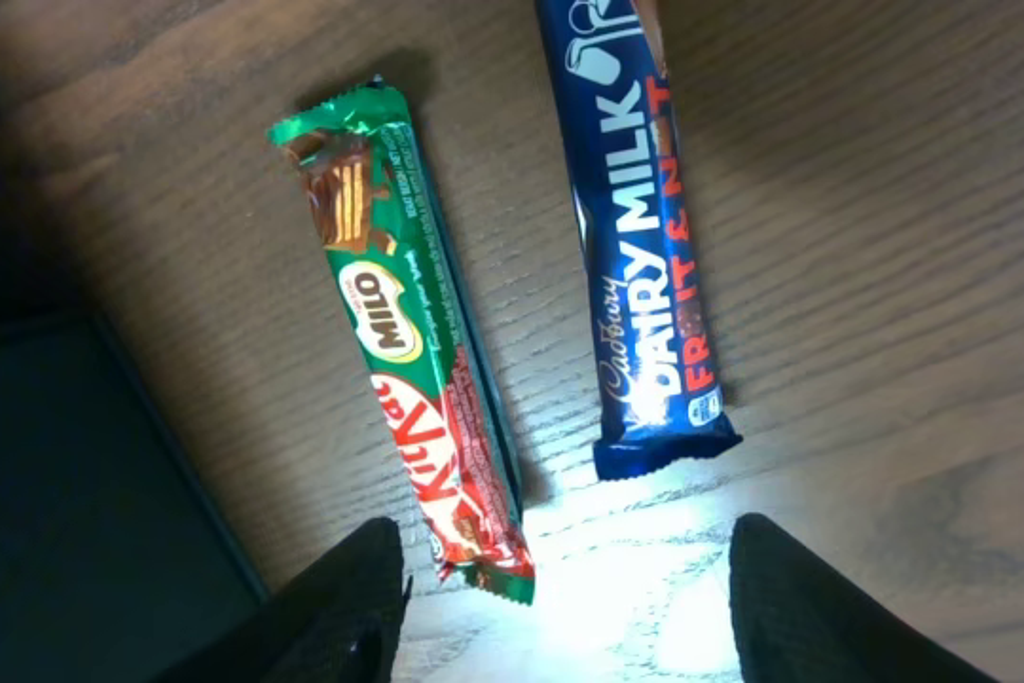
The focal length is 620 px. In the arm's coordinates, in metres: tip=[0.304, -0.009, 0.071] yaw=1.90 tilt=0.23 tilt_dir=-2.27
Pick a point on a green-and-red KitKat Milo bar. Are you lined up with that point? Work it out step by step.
Green-and-red KitKat Milo bar: pixel (346, 141)
Where the gripper would land: (594, 393)
Gap right in the picture ≈ -0.060 m
Gap up in the picture ≈ 0.068 m
Picture right, in the arm's axes = (cos(yaw), sin(yaw)) = (cos(1.90), sin(1.90)) = (-0.323, 0.946)
Picture up, in the arm's axes = (-sin(yaw), cos(yaw)) = (-0.946, -0.323)
Move = gap right · picture right + gap up · picture up = -0.060 · (-0.323, 0.946) + 0.068 · (-0.946, -0.323) = (-0.045, -0.079) m
Goal = tip + move = (0.304, -0.009) + (-0.045, -0.079) = (0.259, -0.088) m
Length of the move = √((-0.045)² + (-0.079)²) = 0.091 m
Lined up (within 0.02 m)? 0.091 ≥ 0.02, so no
